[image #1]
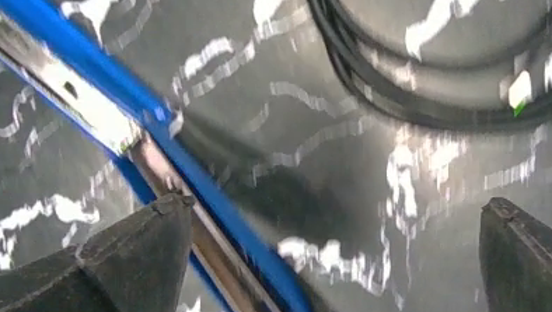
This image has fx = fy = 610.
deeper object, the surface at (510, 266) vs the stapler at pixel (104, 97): the stapler at pixel (104, 97)
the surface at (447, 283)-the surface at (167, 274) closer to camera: the surface at (167, 274)
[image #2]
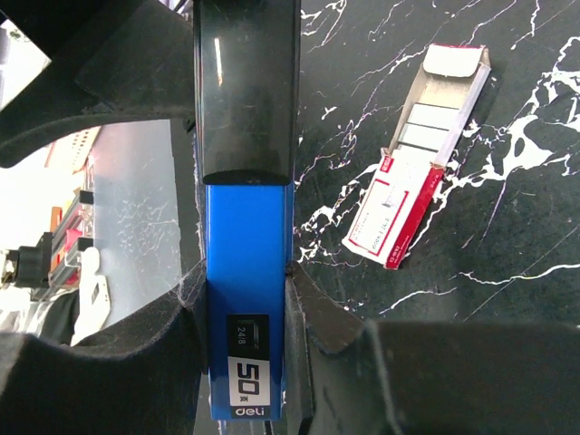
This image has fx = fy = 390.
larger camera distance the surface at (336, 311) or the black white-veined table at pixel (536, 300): the black white-veined table at pixel (536, 300)
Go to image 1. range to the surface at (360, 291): 0.302 metres
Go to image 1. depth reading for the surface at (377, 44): 0.277 metres
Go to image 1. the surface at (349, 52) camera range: 0.276 metres
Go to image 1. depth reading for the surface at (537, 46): 0.278 metres
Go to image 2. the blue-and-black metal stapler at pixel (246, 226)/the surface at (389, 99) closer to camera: the blue-and-black metal stapler at pixel (246, 226)
